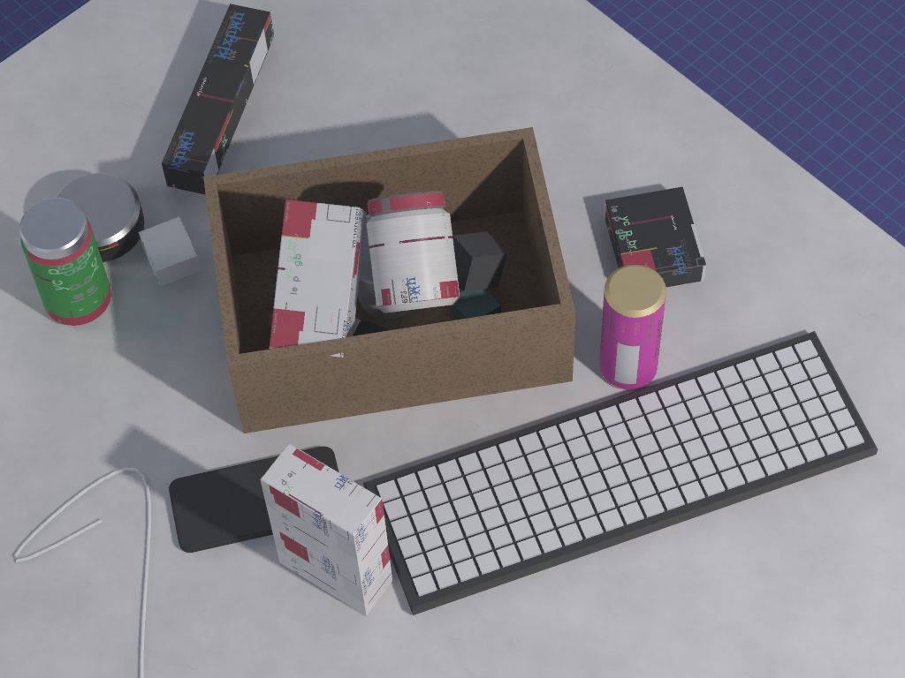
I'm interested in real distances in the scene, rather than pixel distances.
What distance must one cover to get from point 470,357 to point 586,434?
0.12 metres

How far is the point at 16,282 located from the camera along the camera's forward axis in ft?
6.43

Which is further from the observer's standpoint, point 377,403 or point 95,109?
point 95,109

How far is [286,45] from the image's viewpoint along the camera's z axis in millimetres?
2095

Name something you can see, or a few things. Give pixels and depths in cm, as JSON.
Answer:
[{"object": "keyboard", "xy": [618, 470], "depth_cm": 182.1}, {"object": "jar", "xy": [64, 261], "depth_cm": 183.8}]

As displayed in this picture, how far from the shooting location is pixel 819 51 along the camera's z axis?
320.8 cm

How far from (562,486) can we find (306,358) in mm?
251

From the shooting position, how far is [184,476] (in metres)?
1.85

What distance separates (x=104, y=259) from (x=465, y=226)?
0.34 m

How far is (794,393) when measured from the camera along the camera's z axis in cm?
185.9

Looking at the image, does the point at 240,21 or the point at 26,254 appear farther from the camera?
the point at 240,21

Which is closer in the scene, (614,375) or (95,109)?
(614,375)

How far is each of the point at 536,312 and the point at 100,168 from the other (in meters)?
0.50

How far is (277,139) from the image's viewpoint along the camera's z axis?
2.04m

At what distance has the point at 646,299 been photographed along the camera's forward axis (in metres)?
1.77

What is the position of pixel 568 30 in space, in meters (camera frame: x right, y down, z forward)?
(0.117, -0.310, 2.095)

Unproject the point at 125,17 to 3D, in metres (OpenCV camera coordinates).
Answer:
(-0.332, -0.328, 2.119)

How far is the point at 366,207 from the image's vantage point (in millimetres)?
1933
